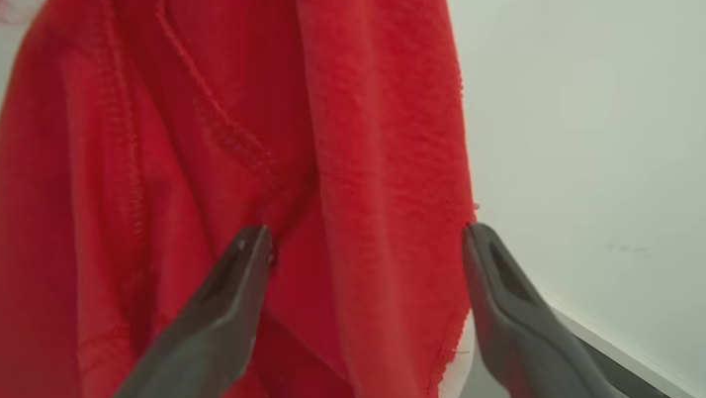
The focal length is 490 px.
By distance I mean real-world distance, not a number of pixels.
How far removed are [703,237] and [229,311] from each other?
59.1 centimetres

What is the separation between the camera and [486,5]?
0.601 m

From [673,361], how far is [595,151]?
290 mm

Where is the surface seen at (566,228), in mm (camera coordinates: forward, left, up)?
(618, -284, -39)

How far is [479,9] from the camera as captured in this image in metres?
0.610

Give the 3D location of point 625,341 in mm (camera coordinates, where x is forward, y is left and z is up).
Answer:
(607, -366, -191)

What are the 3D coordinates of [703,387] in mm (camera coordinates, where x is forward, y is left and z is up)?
(551, -441, -237)

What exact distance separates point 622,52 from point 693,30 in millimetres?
70

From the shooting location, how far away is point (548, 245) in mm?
644

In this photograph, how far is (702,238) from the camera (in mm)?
507

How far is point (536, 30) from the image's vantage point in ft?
1.862

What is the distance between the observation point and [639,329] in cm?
58.9

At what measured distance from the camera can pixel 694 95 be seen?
475 millimetres

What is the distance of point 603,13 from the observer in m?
0.512

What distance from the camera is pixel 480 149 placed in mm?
670

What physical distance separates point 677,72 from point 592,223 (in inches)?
7.88

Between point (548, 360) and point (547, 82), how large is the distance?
572 millimetres
